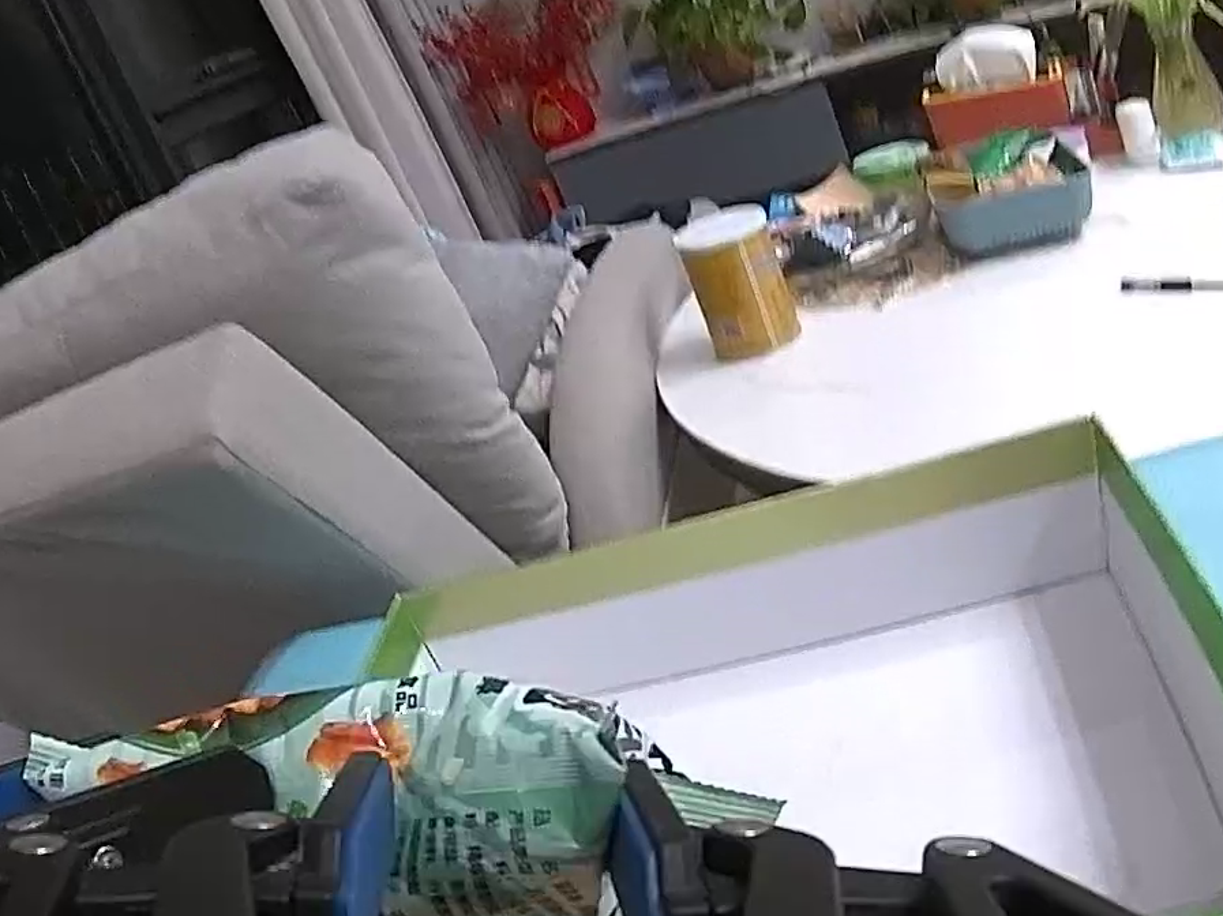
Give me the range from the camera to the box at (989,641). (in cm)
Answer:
32.9
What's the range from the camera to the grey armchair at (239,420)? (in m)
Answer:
0.466
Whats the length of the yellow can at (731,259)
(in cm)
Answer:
12.7
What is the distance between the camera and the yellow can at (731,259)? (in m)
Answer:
0.809
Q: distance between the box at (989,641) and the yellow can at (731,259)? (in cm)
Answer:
55.0
